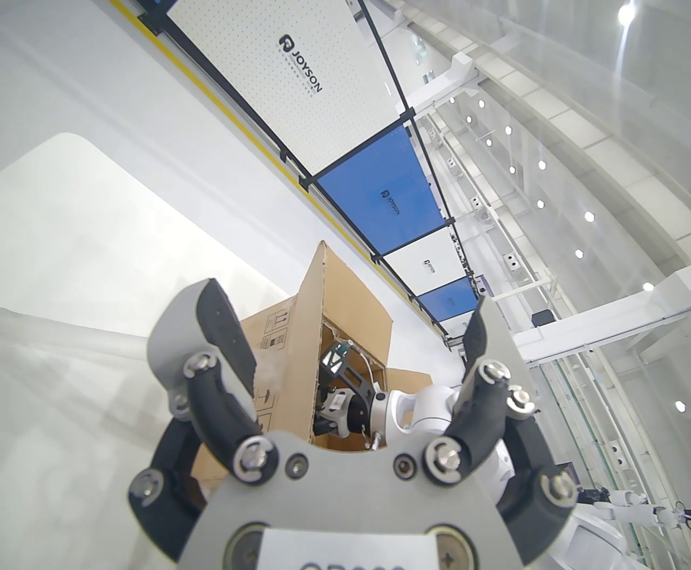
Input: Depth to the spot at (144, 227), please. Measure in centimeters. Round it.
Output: about 39 cm
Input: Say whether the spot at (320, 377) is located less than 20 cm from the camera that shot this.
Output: no
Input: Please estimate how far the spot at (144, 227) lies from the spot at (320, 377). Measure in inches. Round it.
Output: about 14 in
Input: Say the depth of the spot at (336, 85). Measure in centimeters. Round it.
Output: about 187 cm
